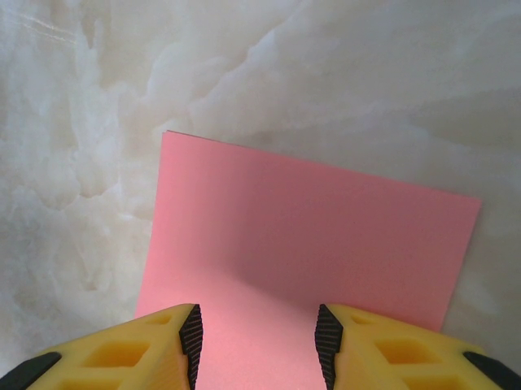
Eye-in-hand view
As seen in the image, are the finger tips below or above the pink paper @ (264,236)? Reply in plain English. In the image, the finger tips are below the pink paper @ (264,236).
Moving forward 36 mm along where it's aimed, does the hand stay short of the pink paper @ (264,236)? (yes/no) No
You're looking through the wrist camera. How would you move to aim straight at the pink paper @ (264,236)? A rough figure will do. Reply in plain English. In the wrist camera view, aligning the jaws with the pink paper @ (264,236) takes a move of 1 mm to the right and 19 mm up.
